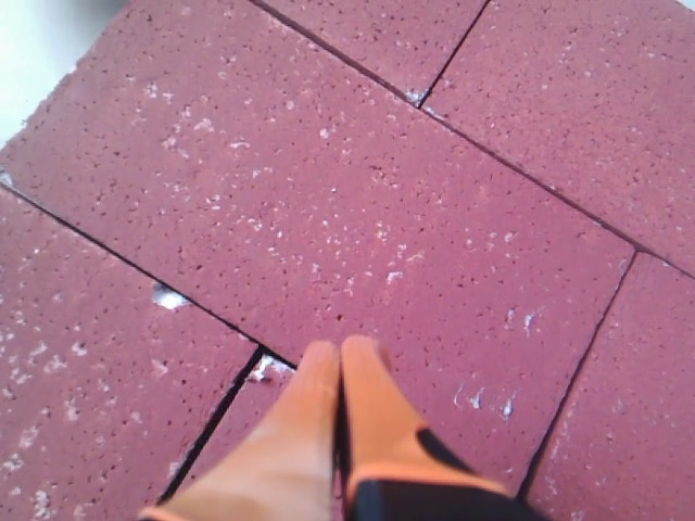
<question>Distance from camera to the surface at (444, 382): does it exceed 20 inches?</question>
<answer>Nope.</answer>
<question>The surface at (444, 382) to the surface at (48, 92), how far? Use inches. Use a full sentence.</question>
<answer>The surface at (444, 382) and the surface at (48, 92) are 7.7 inches apart.</answer>
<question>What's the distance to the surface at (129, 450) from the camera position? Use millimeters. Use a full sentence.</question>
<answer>The camera sees the surface at (129, 450) at a depth of 193 millimeters.</answer>
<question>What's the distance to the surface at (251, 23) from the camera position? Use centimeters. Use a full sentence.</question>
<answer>Seen from the camera, the surface at (251, 23) lies at a depth of 23.2 centimeters.</answer>
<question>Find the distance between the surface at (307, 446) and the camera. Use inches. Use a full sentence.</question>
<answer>Along the camera's viewing axis, the surface at (307, 446) is 3.0 inches out.</answer>
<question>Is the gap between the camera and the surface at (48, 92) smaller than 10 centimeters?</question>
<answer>Nope.</answer>
